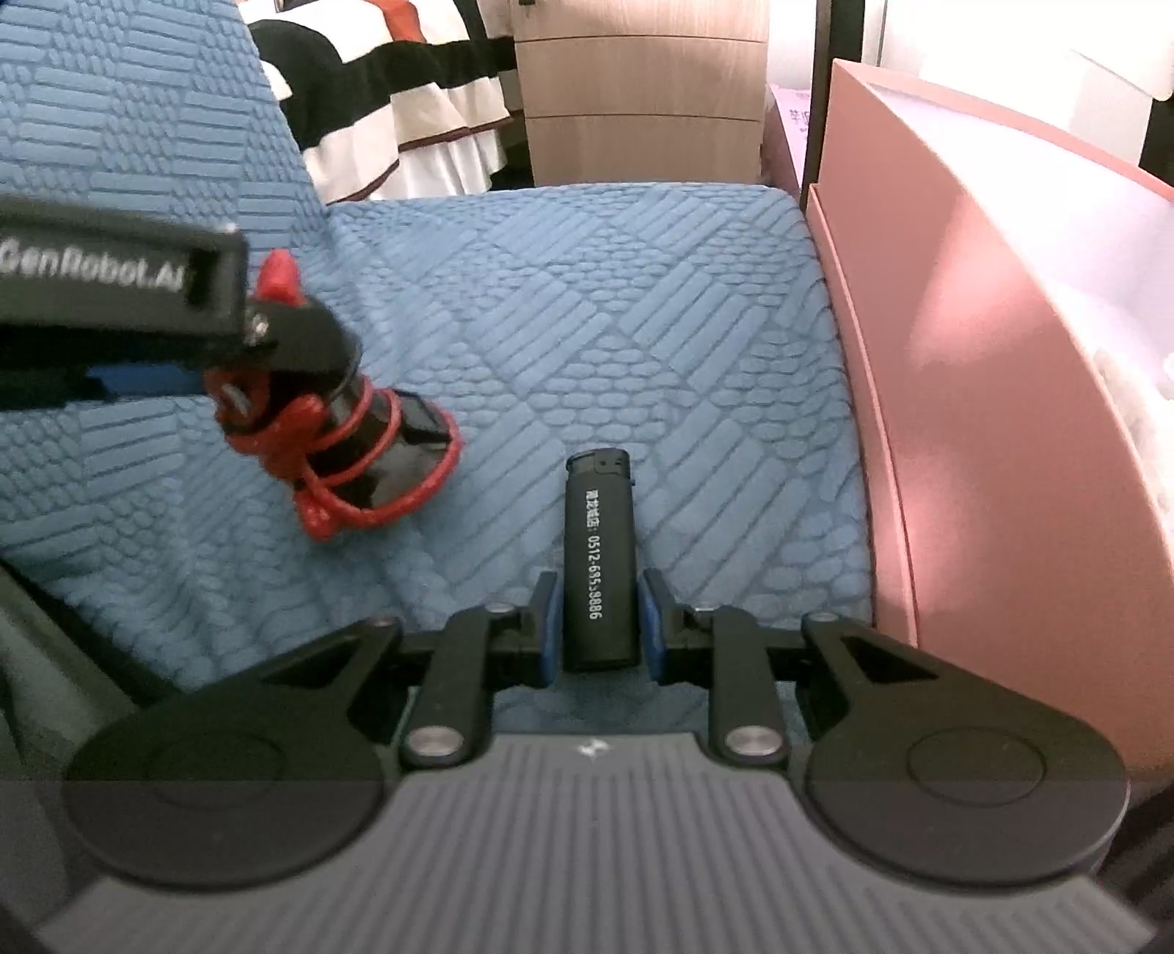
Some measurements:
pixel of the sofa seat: (624, 294)
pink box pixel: (954, 368)
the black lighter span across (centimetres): 2.0
